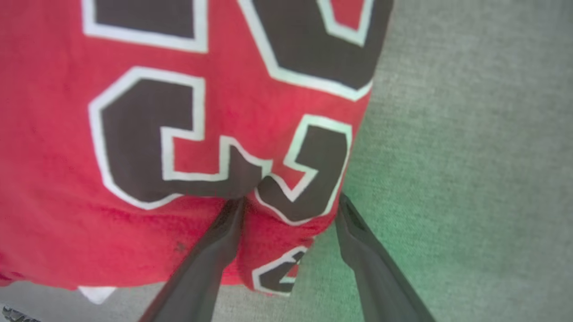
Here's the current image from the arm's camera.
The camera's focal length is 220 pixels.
In camera coordinates, point <183, 278> has a depth of six centimetres.
The distance from the camera to point <417, 97> is eight centimetres.
The camera is separated from point <493, 243> by nine centimetres.
